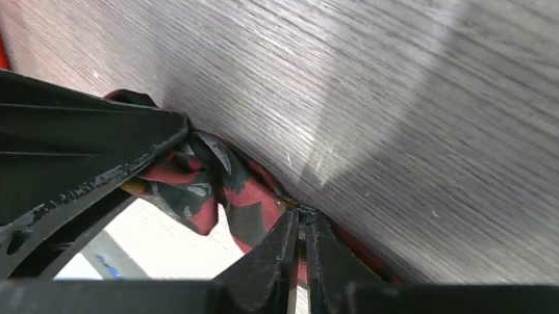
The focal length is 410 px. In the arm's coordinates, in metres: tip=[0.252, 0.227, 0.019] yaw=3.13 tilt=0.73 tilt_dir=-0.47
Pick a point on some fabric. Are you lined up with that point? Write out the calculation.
Fabric: pixel (207, 174)
Spot straight below the gripper: (299, 223)
Gap right in the image ≈ -0.039 m
Gap up in the image ≈ 0.010 m
Image right, in the arm's axes = (cos(yaw), sin(yaw)) = (cos(3.13), sin(3.13)) = (-1.000, 0.012)
Image up, in the arm's axes = (-sin(yaw), cos(yaw)) = (-0.012, -1.000)
Move = gap right * image right + gap up * image up = -0.039 * (-1.000, 0.012) + 0.010 * (-0.012, -1.000) = (0.039, -0.010) m
Target = tip + move = (0.252, 0.227) + (0.039, -0.010) = (0.291, 0.217) m
Length of the move = sqrt(0.039^2 + (-0.010)^2) = 0.040 m
Lined up (within 0.02 m)? 0.040 >= 0.02, so no
